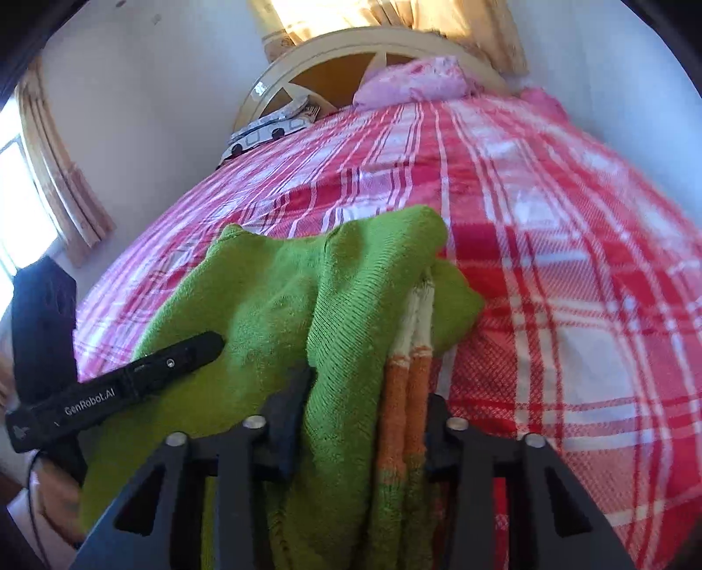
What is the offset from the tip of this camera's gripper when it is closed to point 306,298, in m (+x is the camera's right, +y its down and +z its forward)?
(-0.027, -0.038, 0.015)

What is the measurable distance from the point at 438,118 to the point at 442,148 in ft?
1.04

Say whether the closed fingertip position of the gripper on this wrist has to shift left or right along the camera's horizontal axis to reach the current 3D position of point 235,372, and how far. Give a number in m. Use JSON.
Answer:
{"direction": "left", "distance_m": 0.064}

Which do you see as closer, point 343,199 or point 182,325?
point 182,325

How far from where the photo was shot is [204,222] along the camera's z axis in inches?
18.44

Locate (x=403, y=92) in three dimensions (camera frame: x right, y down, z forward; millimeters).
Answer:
(205, -869, 860)

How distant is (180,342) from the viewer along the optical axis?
0.440ft

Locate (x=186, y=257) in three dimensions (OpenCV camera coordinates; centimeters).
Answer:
(-26.6, -6.9, 36.2)

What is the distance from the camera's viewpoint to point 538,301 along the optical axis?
13.1 centimetres

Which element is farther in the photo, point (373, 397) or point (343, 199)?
point (343, 199)

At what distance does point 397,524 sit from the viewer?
0.07 meters

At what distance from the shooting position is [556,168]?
0.23 metres

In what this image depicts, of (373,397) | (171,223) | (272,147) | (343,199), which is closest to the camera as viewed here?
(373,397)

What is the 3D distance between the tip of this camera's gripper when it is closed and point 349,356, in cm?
3.7

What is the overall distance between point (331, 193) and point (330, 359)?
0.884ft

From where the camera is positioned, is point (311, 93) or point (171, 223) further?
point (311, 93)

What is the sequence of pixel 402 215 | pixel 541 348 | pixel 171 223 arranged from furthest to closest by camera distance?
1. pixel 171 223
2. pixel 402 215
3. pixel 541 348

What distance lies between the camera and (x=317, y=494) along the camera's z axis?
0.07 m

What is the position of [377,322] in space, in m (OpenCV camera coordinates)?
(0.009, 0.008, 0.101)

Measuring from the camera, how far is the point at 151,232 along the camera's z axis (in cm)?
72.6

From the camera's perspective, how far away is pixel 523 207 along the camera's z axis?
0.19m

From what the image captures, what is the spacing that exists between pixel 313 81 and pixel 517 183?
1.60 m

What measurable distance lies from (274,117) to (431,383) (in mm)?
1542

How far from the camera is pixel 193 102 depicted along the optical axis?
1369 millimetres

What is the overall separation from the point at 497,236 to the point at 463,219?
3.4 cm

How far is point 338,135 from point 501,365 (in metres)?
0.71

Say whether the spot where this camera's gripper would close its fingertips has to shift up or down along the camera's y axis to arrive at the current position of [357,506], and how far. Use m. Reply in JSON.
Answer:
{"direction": "down", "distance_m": 0.033}
